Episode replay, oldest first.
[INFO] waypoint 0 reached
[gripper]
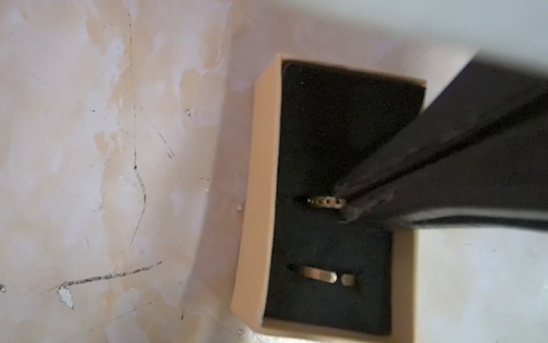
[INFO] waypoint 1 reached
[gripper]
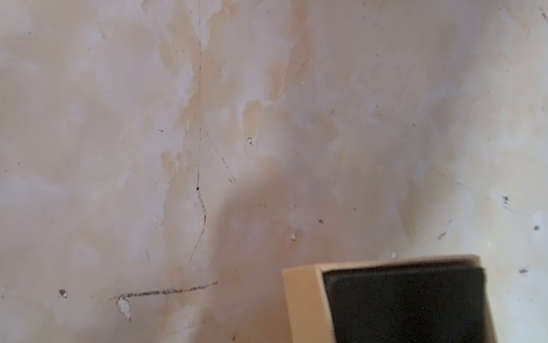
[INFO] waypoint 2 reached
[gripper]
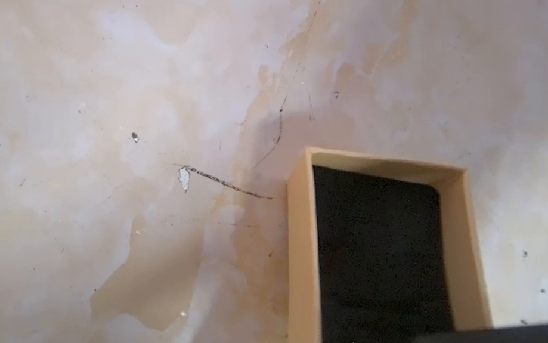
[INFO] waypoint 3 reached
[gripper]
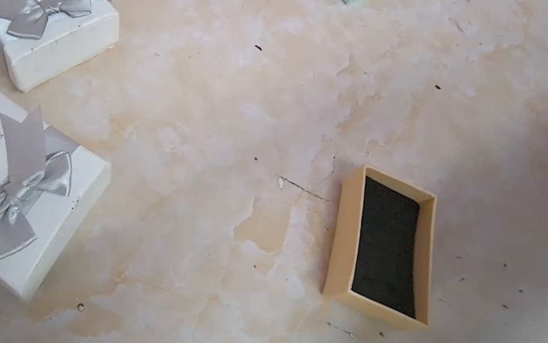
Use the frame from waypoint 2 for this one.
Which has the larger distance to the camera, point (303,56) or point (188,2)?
Point (303,56) is farther.
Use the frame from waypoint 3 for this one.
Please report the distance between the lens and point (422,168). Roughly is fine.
Looks like 327mm.
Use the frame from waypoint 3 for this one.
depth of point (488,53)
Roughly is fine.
Somewhere near 408mm.
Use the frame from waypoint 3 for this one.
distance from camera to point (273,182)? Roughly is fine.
The camera is 274mm from point (273,182).
